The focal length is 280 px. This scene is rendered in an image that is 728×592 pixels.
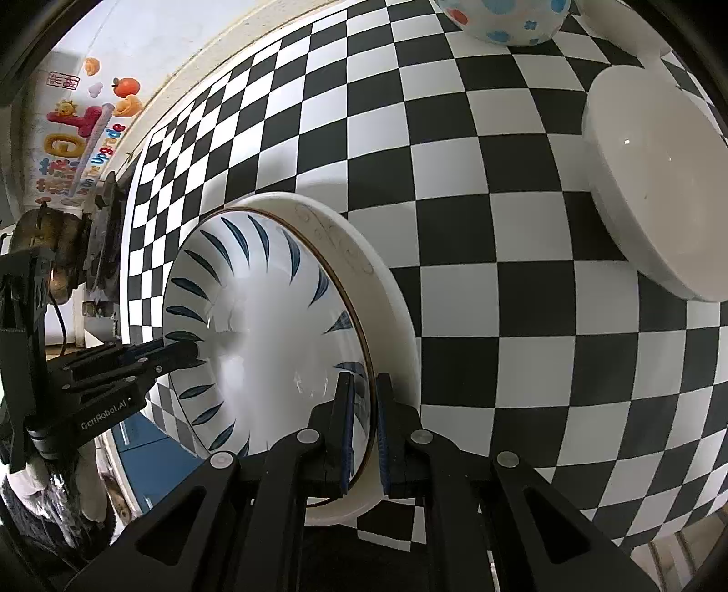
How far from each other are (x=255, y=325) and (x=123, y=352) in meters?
0.12

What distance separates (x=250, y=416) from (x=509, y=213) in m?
0.20

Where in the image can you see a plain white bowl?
(655, 191)

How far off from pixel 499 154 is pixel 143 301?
17.05 inches

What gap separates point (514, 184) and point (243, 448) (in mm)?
242

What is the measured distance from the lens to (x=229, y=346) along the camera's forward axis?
6.90 inches

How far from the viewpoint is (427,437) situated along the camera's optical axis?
7.4 cm

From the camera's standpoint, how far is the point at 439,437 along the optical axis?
73 millimetres

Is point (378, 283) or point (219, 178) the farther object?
point (219, 178)

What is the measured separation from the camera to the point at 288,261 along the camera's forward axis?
0.14 m

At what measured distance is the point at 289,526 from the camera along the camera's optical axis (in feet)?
0.14

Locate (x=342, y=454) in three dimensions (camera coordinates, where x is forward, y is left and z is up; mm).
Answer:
(72, 6, -41)

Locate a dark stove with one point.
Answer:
(103, 246)

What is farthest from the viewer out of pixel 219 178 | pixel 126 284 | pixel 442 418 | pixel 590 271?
pixel 126 284

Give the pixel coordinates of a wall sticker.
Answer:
(82, 137)

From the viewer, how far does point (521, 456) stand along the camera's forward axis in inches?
4.83

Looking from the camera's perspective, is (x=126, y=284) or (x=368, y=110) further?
(x=126, y=284)

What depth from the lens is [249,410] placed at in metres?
0.17

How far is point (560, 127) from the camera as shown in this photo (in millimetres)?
107

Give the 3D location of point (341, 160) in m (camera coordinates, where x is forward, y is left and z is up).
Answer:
(0.168, 0.014, 0.099)
